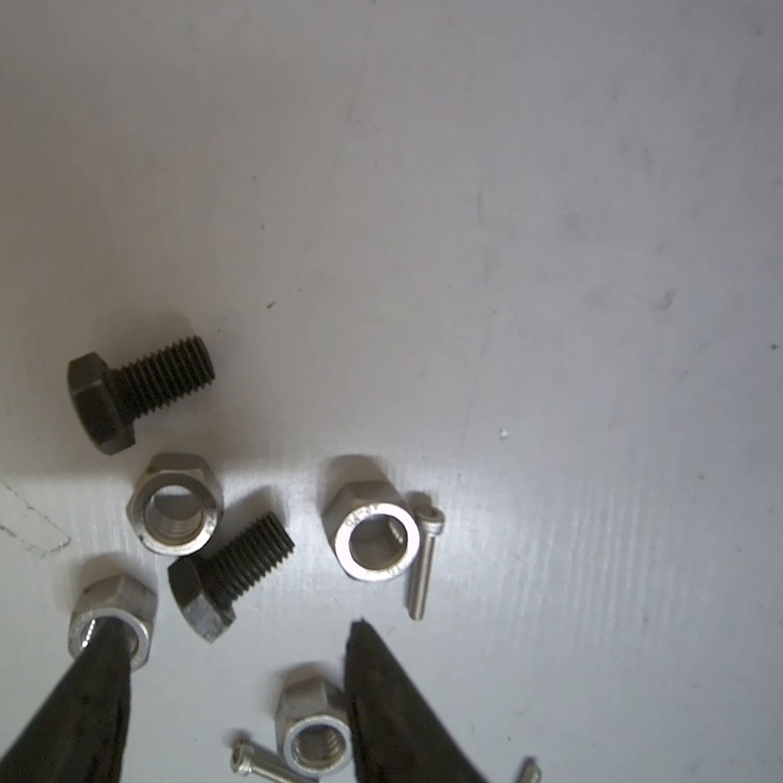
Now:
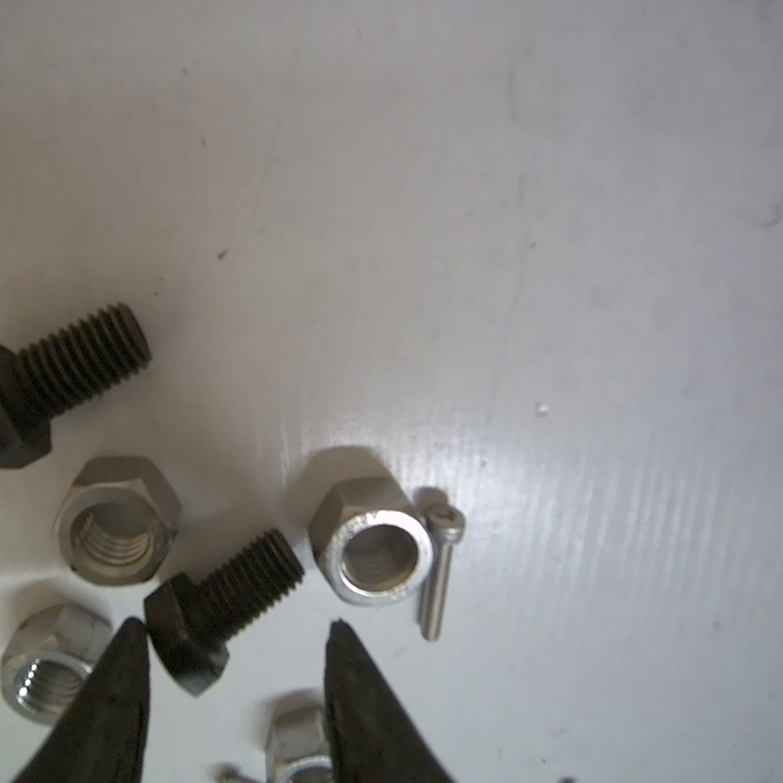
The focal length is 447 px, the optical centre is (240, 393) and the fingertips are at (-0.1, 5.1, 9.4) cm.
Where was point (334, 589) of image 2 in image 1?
[342, 566]
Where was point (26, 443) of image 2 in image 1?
[125, 434]
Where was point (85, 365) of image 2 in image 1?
[172, 379]
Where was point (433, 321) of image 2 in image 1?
[423, 363]
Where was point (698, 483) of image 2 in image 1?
[624, 499]
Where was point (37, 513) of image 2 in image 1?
[109, 496]
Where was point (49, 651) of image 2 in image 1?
[112, 608]
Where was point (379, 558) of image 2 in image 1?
[377, 545]
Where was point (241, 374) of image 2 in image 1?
[278, 394]
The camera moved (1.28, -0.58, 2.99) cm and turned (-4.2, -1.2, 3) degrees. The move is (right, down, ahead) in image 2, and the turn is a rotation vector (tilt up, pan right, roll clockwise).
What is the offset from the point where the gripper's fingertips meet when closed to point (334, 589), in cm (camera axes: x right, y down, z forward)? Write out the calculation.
Same point in image 1: (342, 566)
Lens distortion: small
With the camera's turn undone = (342, 566) rotated by (4.2, 1.2, -3) degrees = (357, 524)
Parallax in y = 524 − 589 = -65 px
Pixels from centre = 524 − 393 = 131 px
Depth = (focal length × move down − pixels from centre × move ahead) ÷ parallax = (447 × (-0.58) − 131 × 2.99) ÷ (-65) = (-259.26 − 391.69) ÷ (-65) = -650.95 ÷ (-65) = 10.0 cm
Right of the camera ≈ 2.1 cm
Down from the camera ≈ 4.1 cm
From the fingertips = (right, down, depth) − fingertips = (2.1, 4.1, 10.0) − (-0.1, 5.1, 9.4) = (2.2, -1.0, 0.6) cm
Between the fingers? maybe
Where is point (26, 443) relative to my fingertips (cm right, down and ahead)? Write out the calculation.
Same point in image 1: (125, 434)
Lens distortion: small
With the camera's turn undone = (125, 434) rotated by (4.2, 1.2, -3) degrees = (137, 407)
Parallax in x = 137 − 26 = 111 px
Pixels from centre = 137 − 240 = -103 px
Depth = (focal length × move right − pixels from centre × move ahead) ÷ parallax = (447 × 1.28 − (-103) × 2.99) ÷ 111 = (572.16 − (-307.97)) ÷ 111 = 880.13 ÷ 111 = 7.9 cm
Right of the camera = (x − centre x) × depth ÷ focal length = (26 − 240) × 7.9 ÷ 447 = -3.8 cm
Down from the camera = (y − centre y) × depth ÷ focal length = (443 − 393) × 7.9 ÷ 447 = 0.9 cm
From the fingertips = (right, down, depth) − fingertips = (-3.8, 0.9, 7.9) − (-0.1, 5.1, 9.4) = (-3.7, -4.2, -1.5) cm
Between the fingers? no
